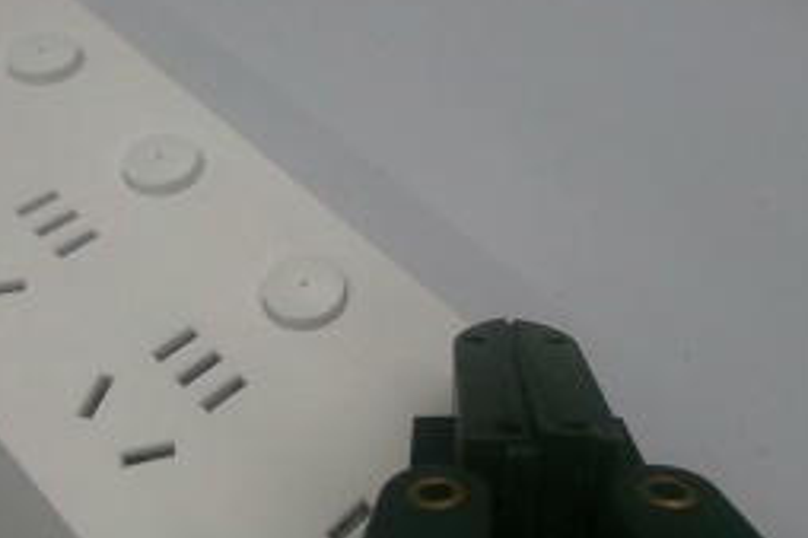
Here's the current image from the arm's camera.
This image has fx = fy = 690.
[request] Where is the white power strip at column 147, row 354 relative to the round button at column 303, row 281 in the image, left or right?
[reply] left
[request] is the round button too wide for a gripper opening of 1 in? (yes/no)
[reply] no
